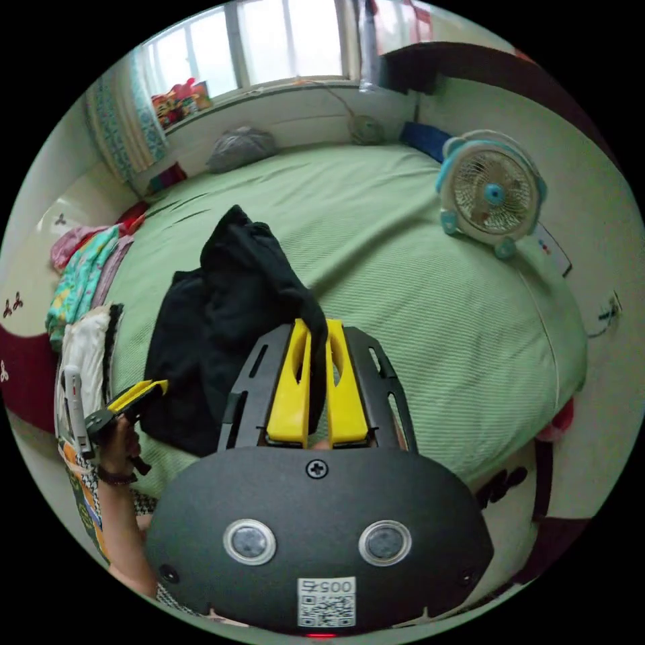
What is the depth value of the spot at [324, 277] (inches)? approx. 12.2 in
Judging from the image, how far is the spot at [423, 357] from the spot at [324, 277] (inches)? approx. 7.9 in
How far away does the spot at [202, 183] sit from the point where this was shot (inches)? approx. 27.8 in
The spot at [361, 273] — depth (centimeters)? approx. 31.9 cm
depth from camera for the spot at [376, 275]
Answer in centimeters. approx. 31.4 cm
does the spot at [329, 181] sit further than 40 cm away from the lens yes
